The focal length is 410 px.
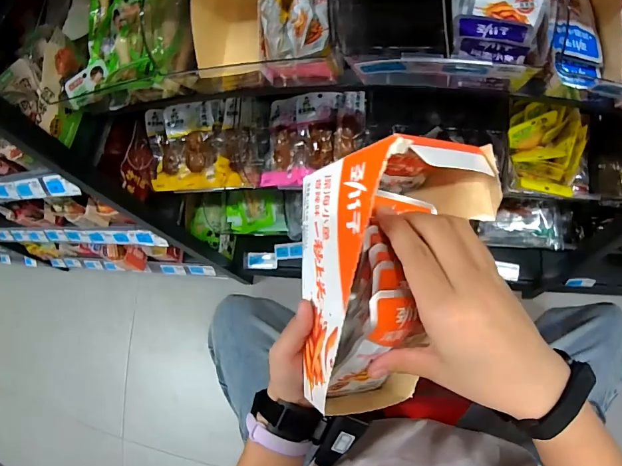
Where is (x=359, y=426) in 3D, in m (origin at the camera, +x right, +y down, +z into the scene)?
(0.040, 0.172, 0.333)

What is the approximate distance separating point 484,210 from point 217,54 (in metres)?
0.375

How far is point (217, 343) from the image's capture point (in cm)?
61.4

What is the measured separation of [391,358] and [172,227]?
63.1 cm

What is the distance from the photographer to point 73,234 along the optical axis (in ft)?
2.775

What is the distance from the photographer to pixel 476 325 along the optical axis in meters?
0.208

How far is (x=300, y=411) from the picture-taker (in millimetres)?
334

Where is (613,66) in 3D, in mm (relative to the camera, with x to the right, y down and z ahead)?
(316, -194, 325)

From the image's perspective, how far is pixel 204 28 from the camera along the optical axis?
1.395ft

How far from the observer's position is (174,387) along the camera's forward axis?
1.361m

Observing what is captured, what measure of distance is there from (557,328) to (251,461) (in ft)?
1.735

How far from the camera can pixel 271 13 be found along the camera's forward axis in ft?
1.292

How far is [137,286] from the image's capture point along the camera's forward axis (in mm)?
1189

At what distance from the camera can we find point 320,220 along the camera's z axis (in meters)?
0.292

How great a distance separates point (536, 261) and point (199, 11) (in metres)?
0.896

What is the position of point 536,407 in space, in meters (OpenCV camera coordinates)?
(0.133, 0.104, 0.200)

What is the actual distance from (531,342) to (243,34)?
1.614ft
